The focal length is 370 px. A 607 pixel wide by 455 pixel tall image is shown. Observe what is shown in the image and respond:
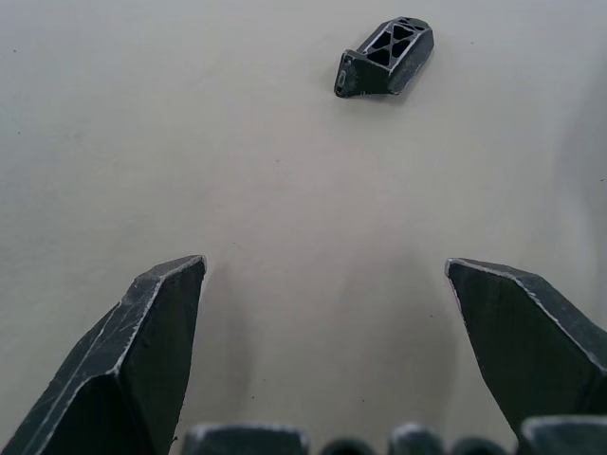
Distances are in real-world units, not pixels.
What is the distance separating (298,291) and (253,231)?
0.026 m

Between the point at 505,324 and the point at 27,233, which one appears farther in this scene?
the point at 27,233

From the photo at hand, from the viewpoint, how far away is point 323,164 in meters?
0.138

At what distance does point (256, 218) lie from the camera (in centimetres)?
12.5

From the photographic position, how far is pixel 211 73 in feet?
0.547

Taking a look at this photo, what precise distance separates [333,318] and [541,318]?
54mm

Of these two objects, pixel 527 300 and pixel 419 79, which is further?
pixel 419 79

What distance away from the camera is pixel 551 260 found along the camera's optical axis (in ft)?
0.382

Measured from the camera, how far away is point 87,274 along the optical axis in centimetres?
11.1

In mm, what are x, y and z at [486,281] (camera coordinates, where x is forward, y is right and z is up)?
(83, 40, -13)

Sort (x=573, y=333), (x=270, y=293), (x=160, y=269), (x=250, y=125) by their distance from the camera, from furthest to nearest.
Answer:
1. (x=250, y=125)
2. (x=270, y=293)
3. (x=160, y=269)
4. (x=573, y=333)

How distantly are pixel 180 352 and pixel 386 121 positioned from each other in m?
0.117

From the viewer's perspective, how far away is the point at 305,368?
3.87 inches

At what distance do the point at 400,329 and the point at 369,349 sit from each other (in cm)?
1.1

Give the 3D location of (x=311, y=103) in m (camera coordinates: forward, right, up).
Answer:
(0.157, 0.002, 0.050)

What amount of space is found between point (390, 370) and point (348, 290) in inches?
0.98

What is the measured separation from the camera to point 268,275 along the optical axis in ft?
0.372

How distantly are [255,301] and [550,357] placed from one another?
73mm

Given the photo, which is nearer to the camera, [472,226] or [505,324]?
[505,324]

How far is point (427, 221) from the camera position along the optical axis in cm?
12.4

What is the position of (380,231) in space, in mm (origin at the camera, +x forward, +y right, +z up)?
(122, 24, -3)

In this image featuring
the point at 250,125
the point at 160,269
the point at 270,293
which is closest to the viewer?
the point at 160,269

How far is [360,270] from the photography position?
0.114 meters
